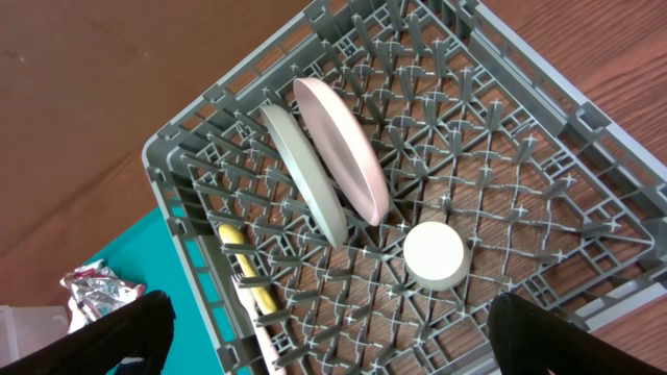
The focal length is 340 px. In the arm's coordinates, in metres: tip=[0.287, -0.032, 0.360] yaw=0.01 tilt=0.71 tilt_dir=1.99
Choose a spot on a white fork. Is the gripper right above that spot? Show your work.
White fork: at (269, 353)
Where the gripper would land: (415, 275)
Offset right in the image: about -0.202 m
Offset up in the image: about -0.109 m
Image right, in the arm's axes = (cos(yaw), sin(yaw)) = (cos(0.01), sin(0.01)) = (1.000, 0.010)
Image up, in the arm's axes = (-sin(yaw), cos(yaw)) = (-0.010, 1.000)
Move = offset right * image right + offset up * image up = -0.202 * (1.000, 0.010) + (-0.109) * (-0.010, 1.000) = (-0.201, -0.111) m
Goal = tip + move = (0.287, -0.032) + (-0.201, -0.111) = (0.086, -0.143) m
Distance to move = sqrt((-0.201)^2 + (-0.111)^2) = 0.230 m
Lined up (within 0.02 m)? 0.230 >= 0.02, so no
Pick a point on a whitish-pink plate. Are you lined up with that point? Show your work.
Whitish-pink plate: at (337, 133)
Where the gripper would land: (415, 275)
Offset right in the image: about -0.057 m
Offset up in the image: about 0.125 m
Image right, in the arm's axes = (cos(yaw), sin(yaw)) = (cos(0.01), sin(0.01)) = (1.000, 0.010)
Image up, in the arm's axes = (-sin(yaw), cos(yaw)) = (-0.010, 1.000)
Move = offset right * image right + offset up * image up = -0.057 * (1.000, 0.010) + 0.125 * (-0.010, 1.000) = (-0.058, 0.124) m
Goal = tip + move = (0.287, -0.032) + (-0.058, 0.124) = (0.229, 0.092) m
Distance to move = sqrt((-0.058)^2 + 0.124^2) = 0.137 m
Lined up (within 0.02 m)? 0.137 >= 0.02, so no
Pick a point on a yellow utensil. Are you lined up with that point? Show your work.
Yellow utensil: at (230, 234)
Where the gripper would land: (415, 275)
Offset right in the image: about -0.275 m
Offset up in the image: about 0.049 m
Image right, in the arm's axes = (cos(yaw), sin(yaw)) = (cos(0.01), sin(0.01)) = (1.000, 0.010)
Image up, in the arm's axes = (-sin(yaw), cos(yaw)) = (-0.010, 1.000)
Move = offset right * image right + offset up * image up = -0.275 * (1.000, 0.010) + 0.049 * (-0.010, 1.000) = (-0.275, 0.046) m
Goal = tip + move = (0.287, -0.032) + (-0.275, 0.046) = (0.012, 0.014) m
Distance to move = sqrt((-0.275)^2 + 0.046^2) = 0.279 m
Lined up (within 0.02 m)? 0.279 >= 0.02, so no
